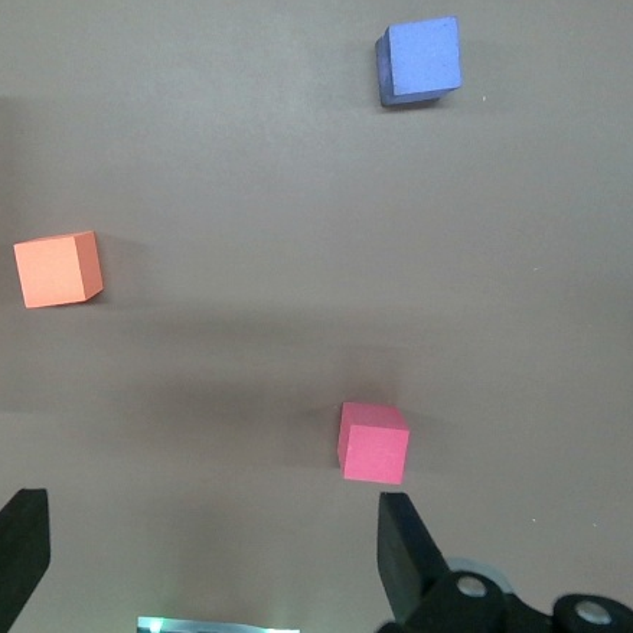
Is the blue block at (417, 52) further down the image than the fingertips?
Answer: No.
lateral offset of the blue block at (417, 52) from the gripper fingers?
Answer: Probably 152 mm right.
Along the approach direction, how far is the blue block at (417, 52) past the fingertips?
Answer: Approx. 335 mm.
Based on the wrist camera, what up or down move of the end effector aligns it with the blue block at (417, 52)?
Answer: That's 240 mm up, gripper frame.
